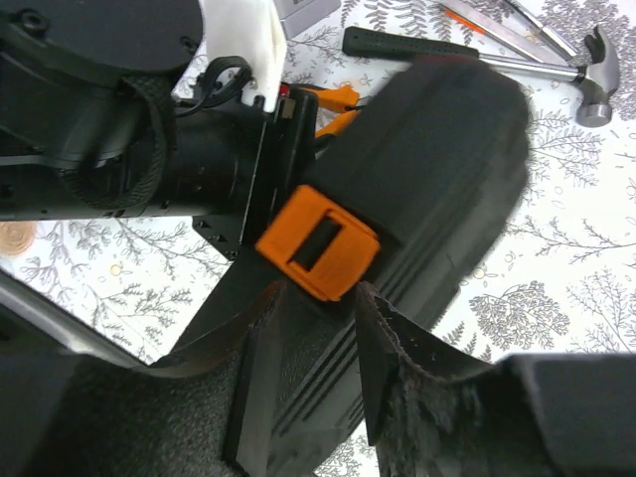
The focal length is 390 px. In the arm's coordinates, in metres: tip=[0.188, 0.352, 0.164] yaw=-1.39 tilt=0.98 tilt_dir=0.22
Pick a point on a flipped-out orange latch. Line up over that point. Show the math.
Flipped-out orange latch: at (343, 260)
Spot straight below the gripper: (321, 291)
Error right in the picture: about 0.009 m
Error up in the picture: about 0.013 m
Picture right, in the arm's axes = (cos(yaw), sin(yaw)) = (cos(-1.39), sin(-1.39)) = (0.180, -0.984)
Picture up, in the arm's axes = (-sin(yaw), cos(yaw)) = (0.984, 0.180)
Move = error right * picture right + error up * picture up = 0.009 * (0.180, -0.984) + 0.013 * (0.984, 0.180) = (0.014, -0.007) m
Target = tip + move = (0.188, 0.352) + (0.014, -0.007) = (0.202, 0.345) m
Length of the move = sqrt(0.014^2 + (-0.007)^2) = 0.016 m
Lined up already (within 0.02 m)? 0.016 < 0.02, so yes
